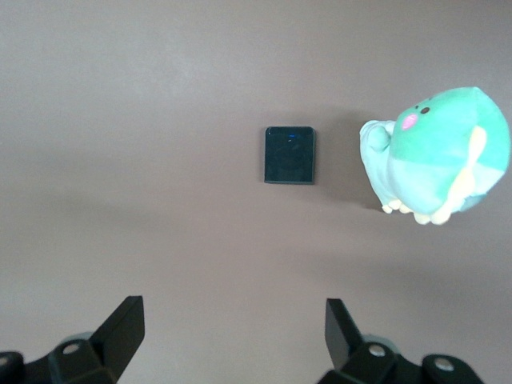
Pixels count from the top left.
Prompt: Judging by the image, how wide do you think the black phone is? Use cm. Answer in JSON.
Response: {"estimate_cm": 7.2}

